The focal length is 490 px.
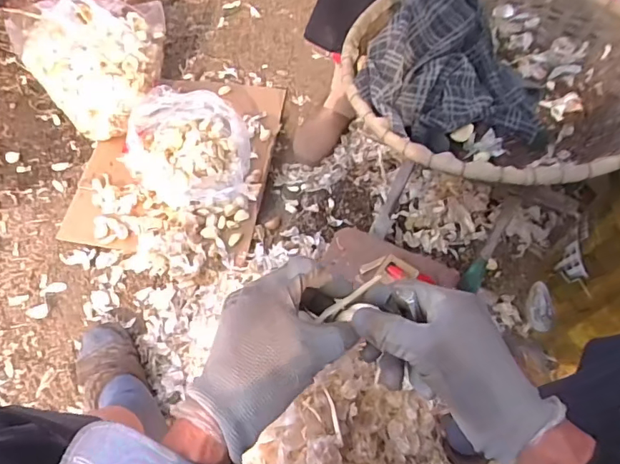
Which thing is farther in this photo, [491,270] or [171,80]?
[171,80]

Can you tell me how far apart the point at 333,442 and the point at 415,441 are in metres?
0.18

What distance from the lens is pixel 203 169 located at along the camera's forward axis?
0.99m

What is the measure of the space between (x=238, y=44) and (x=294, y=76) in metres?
0.20

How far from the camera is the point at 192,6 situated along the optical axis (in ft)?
4.64

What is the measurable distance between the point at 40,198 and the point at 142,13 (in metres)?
0.46

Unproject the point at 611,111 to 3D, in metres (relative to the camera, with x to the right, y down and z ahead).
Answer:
(0.440, -0.173, 0.752)

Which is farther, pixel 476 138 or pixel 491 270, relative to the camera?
pixel 491 270

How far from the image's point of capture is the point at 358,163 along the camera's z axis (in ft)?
3.58

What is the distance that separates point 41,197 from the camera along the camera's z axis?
98.8 cm

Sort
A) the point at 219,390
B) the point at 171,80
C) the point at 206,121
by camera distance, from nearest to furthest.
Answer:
the point at 219,390 < the point at 206,121 < the point at 171,80

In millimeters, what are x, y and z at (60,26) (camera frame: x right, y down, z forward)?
(-512, -419, 1009)

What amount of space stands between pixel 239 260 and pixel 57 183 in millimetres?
437

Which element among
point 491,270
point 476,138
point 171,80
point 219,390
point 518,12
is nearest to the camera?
point 219,390

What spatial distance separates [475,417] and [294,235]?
685 millimetres

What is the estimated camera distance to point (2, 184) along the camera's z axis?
3.269ft

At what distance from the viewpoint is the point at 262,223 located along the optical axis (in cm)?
99.1

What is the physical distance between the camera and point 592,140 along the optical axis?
0.73m

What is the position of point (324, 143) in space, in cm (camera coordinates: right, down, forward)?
(3.0, -19.1, 108.8)

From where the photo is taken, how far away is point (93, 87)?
1009 mm

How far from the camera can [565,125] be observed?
0.75m

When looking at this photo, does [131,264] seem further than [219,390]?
Yes

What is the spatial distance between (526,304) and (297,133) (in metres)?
0.60
